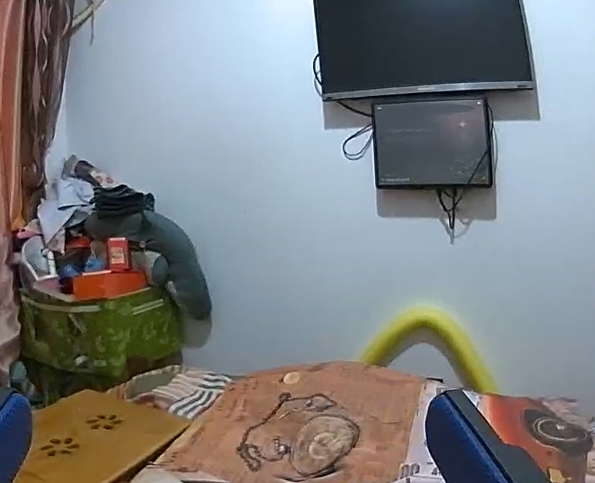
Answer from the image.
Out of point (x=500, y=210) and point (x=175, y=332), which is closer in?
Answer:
Point (x=500, y=210).
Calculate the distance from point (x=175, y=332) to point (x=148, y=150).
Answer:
0.79 m.
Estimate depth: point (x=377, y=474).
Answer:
0.67 m.
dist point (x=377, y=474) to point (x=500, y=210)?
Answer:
1.09 m.
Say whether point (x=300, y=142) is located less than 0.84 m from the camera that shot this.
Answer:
No.
